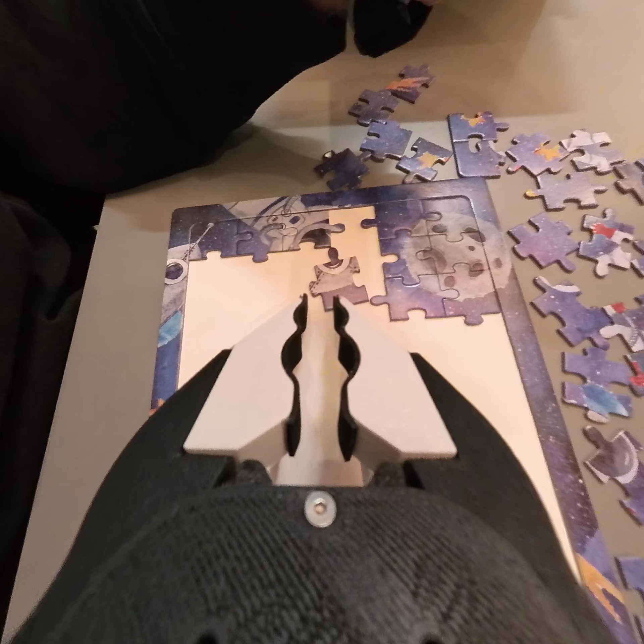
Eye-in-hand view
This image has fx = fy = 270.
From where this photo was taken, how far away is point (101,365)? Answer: About 159 mm from the camera.
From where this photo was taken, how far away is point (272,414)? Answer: About 72 mm from the camera.
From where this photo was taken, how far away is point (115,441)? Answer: About 145 mm from the camera.
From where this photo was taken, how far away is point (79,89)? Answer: About 153 mm from the camera.
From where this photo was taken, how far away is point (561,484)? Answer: About 127 mm from the camera.
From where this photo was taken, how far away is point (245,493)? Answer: About 52 mm from the camera.
